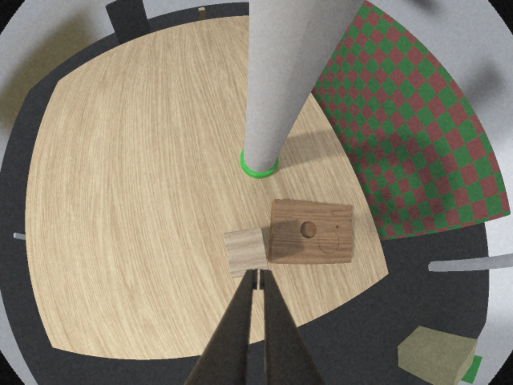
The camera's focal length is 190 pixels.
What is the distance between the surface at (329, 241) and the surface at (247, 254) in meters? ~0.215 m
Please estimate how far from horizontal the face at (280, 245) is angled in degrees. ~0 degrees
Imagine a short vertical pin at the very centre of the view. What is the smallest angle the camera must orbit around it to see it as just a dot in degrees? ~17 degrees
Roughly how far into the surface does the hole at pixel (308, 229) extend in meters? ~0.019 m
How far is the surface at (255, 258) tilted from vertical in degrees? ~90 degrees
